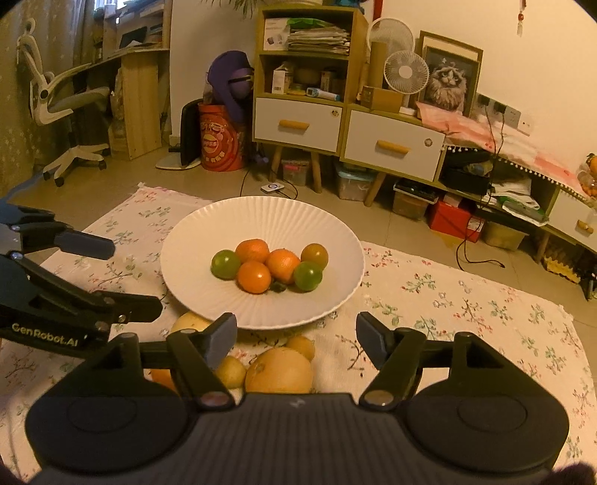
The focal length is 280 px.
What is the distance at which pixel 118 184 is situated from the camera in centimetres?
121.1

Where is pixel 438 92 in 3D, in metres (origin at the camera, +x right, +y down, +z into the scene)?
(0.610, -0.692, 0.931)

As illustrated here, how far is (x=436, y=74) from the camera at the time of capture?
886mm

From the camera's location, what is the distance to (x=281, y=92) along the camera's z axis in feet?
3.239

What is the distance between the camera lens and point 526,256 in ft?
3.154

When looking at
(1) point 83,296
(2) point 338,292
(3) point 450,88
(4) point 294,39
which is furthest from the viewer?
(3) point 450,88

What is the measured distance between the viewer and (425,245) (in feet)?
3.160

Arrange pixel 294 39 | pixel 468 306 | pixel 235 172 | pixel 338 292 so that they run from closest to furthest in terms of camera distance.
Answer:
pixel 338 292 < pixel 468 306 < pixel 294 39 < pixel 235 172

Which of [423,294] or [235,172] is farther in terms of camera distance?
[235,172]

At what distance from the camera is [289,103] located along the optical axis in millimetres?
976

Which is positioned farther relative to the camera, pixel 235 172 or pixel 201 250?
pixel 235 172

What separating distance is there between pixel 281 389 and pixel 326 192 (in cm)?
110.7

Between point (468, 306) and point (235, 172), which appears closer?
point (468, 306)

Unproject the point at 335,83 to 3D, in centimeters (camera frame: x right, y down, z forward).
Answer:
(16.3, -69.5, 97.8)

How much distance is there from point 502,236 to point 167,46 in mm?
2084

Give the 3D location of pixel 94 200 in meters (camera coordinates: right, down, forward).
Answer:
(-0.985, -0.260, 1.078)

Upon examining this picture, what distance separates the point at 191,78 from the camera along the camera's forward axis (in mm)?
1320

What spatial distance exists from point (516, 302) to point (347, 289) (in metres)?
0.269

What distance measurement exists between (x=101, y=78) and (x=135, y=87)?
322 mm

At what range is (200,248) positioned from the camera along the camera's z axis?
11.83 inches

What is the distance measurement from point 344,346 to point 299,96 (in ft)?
3.340

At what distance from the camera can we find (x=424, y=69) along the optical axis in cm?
80.9

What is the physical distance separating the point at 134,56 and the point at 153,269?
163.9cm
